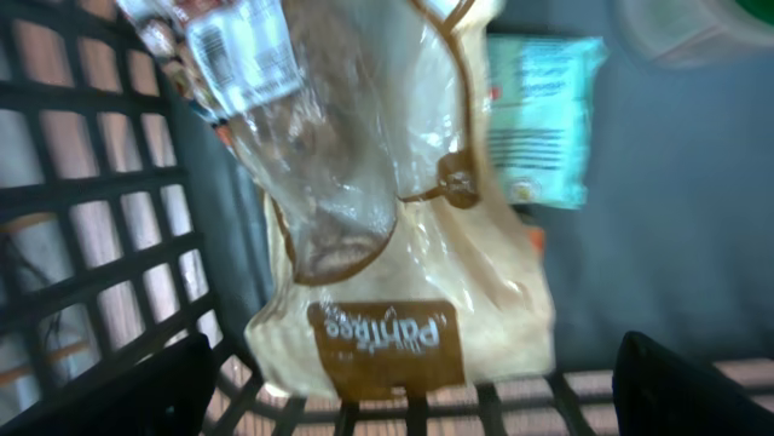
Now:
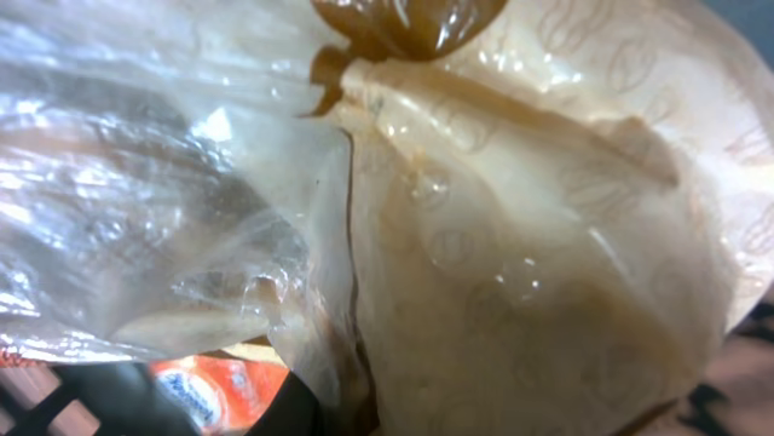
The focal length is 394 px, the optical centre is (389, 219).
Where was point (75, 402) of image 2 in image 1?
[211, 311]
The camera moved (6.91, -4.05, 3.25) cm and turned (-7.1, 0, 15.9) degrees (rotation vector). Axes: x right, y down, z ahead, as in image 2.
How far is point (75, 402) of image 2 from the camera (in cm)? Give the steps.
In image 1: (211, 311)
Lens distortion: small
Corrected for the turn = (211, 311) rotated by (7.1, 0, -15.9) degrees = (240, 305)
Disparity in x = 240 - 75 = 165 px
Pixels from centre = 240 - 389 = -149 px
Depth = (focal length · move right - pixels from centre · move ahead) / disparity = (394 · 6.91 - (-149) · 3.25) / 165 = (2722.54 - (-484.25)) / 165 = 3206.79 / 165 = 19.4 cm
